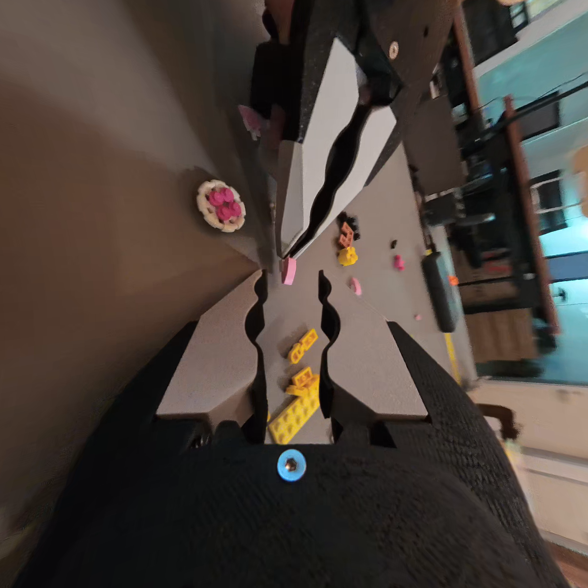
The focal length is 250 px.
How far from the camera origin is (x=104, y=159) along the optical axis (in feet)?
0.341

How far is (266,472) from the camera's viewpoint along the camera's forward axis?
4.9 cm

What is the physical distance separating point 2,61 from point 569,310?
4.213m

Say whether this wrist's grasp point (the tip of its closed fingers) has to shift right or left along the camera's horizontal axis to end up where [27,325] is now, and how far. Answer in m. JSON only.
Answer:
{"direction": "left", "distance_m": 0.087}

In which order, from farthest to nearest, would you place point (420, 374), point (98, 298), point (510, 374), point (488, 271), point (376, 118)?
point (510, 374)
point (488, 271)
point (376, 118)
point (98, 298)
point (420, 374)

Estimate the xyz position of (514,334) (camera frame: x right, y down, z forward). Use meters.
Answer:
(2.795, 0.517, 3.121)

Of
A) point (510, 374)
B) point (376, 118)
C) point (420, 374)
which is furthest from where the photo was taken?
point (510, 374)

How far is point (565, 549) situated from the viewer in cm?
221.9

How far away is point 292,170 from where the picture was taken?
123 mm

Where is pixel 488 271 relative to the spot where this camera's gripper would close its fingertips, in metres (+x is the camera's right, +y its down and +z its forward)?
(2.391, -0.263, 2.877)

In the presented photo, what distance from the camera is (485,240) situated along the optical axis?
2.080 metres

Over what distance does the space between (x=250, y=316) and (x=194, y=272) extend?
45mm

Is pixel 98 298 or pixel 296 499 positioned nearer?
pixel 296 499

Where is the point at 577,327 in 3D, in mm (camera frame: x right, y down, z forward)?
(3196, 375, 2782)

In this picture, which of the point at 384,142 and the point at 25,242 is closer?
the point at 25,242

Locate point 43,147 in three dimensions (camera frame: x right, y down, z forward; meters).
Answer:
(-0.092, -0.054, 0.090)

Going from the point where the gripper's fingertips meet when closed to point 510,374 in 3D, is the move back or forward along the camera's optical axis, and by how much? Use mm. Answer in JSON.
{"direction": "forward", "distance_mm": 3129}

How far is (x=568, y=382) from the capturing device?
290.7 cm

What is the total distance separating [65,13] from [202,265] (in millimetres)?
114

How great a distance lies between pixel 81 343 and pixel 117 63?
12.6 centimetres

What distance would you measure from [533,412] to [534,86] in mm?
3858

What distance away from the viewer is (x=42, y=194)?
0.088 metres

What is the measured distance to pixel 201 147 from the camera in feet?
0.455

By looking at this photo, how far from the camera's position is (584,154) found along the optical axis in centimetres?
105.5

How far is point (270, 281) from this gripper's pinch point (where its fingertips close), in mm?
17

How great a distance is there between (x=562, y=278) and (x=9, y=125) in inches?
102.95
